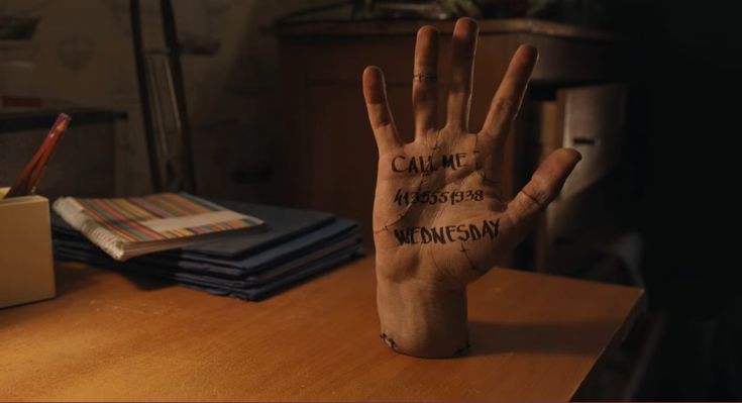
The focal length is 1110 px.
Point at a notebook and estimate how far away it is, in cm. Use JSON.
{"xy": [151, 221], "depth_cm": 109.9}
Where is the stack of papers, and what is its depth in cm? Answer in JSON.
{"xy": [236, 254], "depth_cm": 103.3}
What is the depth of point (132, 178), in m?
1.395
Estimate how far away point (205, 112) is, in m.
1.488
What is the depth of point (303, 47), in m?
1.434
